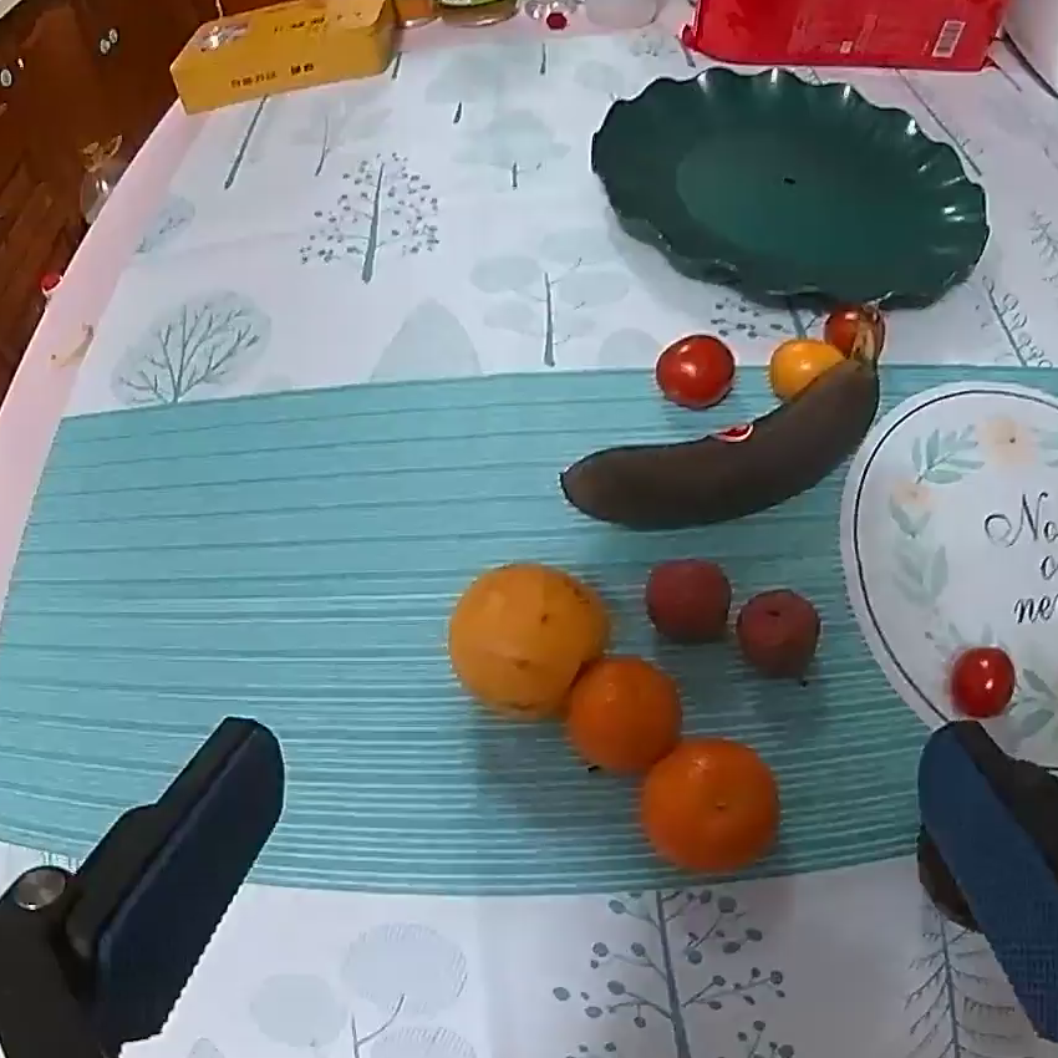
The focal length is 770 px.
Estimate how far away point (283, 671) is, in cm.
28.1
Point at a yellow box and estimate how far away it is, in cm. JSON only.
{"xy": [330, 35], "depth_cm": 48.4}
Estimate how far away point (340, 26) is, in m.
0.485
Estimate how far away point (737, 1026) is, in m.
0.214
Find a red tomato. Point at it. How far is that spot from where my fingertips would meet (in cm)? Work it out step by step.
Where the fingertips would meet: pixel (590, 711), depth ~ 13.1 cm
Red tomato: pixel (696, 372), depth ~ 32.6 cm
Forward = object depth - fingertip depth = 32.6 - 13.1 = 19.5 cm
Right of the fingertips ~ 4.5 cm
Down from the fingertips ~ -9.5 cm
Straight-line distance = sqrt(forward**2 + right**2 + down**2) = sqrt(19.5**2 + 4.5**2 + (-9.5)**2) = 22.2 cm
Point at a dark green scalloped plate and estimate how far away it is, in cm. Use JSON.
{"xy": [779, 187], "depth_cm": 42.3}
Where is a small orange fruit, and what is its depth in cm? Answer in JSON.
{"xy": [710, 794], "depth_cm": 22.4}
